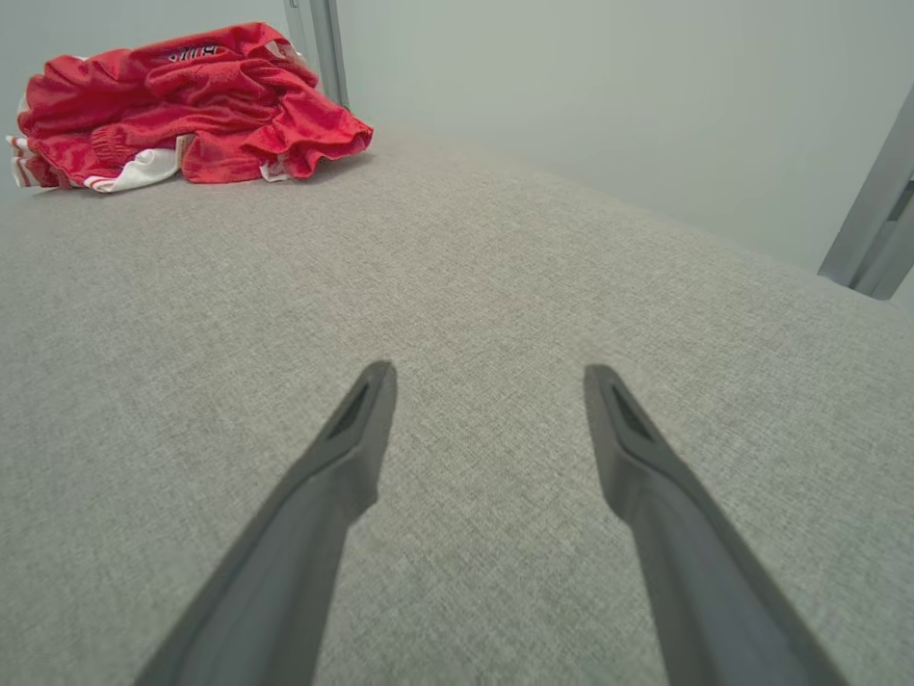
**Question:** The garment near (183, 98): how wide?
**Answer:** 10.9 cm

